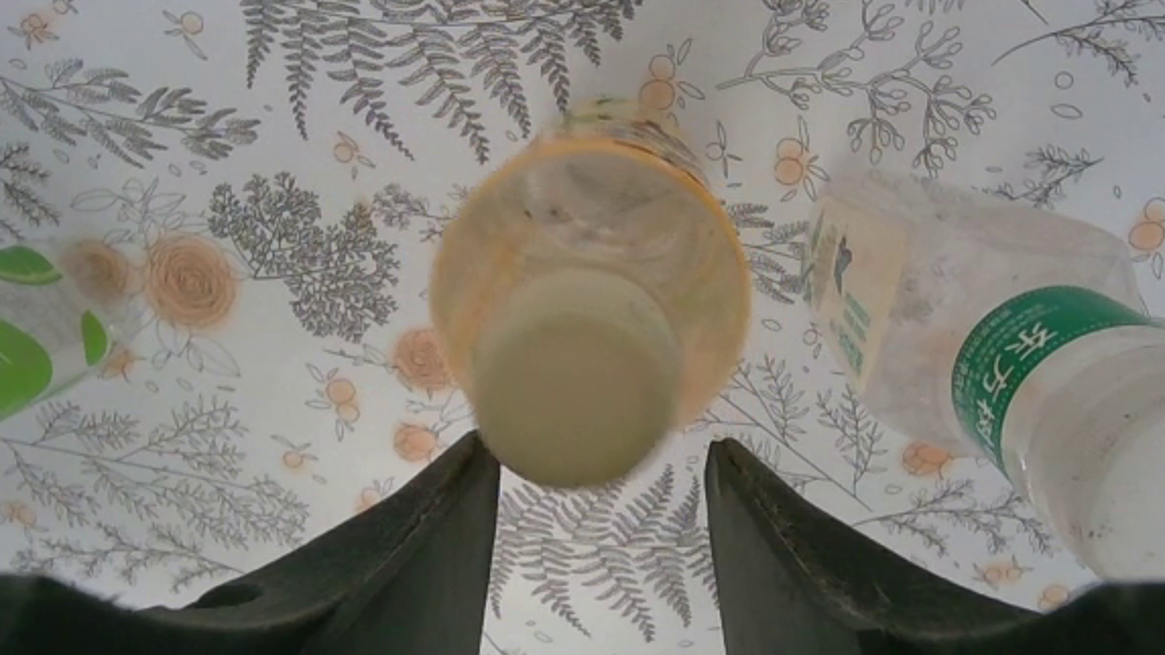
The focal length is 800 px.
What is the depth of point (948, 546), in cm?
35.0
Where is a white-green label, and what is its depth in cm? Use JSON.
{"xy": [1013, 381], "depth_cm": 15.0}
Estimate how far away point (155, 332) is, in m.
0.346
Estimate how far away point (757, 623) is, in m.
0.101
